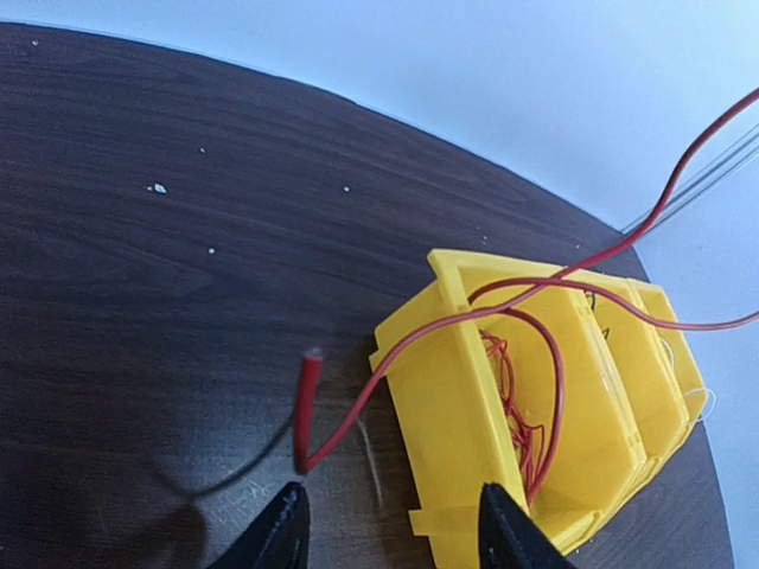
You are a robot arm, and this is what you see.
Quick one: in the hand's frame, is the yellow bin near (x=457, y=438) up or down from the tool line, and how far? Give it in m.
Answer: down: 0.044
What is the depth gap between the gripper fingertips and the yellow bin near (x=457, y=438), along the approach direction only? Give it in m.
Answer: 0.069
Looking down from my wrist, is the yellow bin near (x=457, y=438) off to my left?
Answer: No
